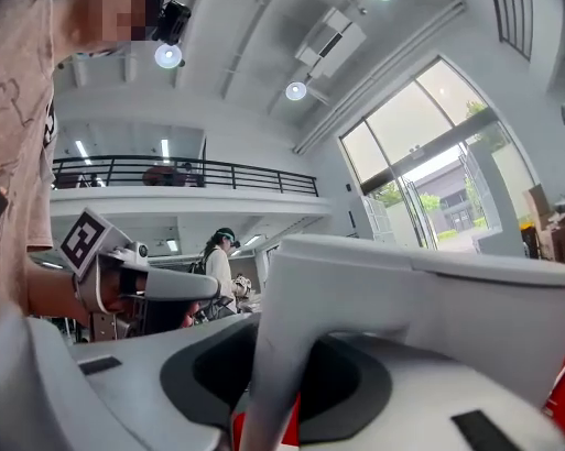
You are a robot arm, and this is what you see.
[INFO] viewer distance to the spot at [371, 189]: 153 inches
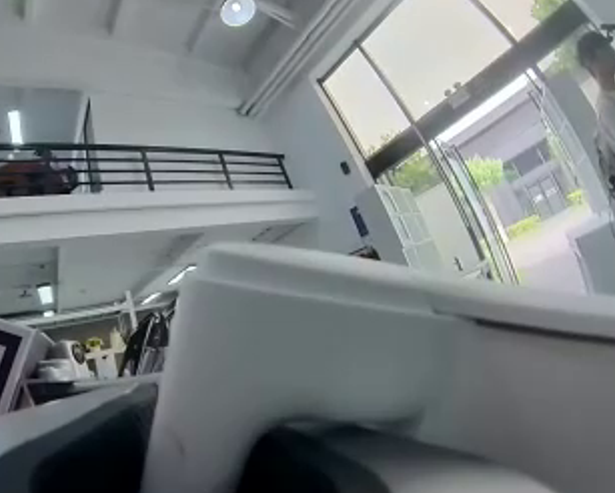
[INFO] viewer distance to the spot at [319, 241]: 200 inches
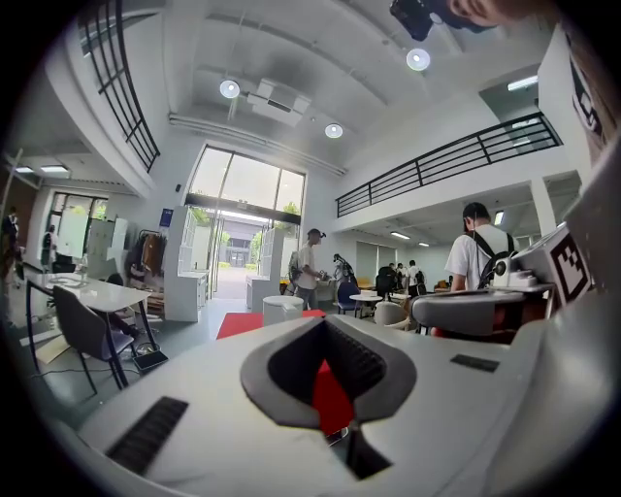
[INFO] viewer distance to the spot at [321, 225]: 197 inches
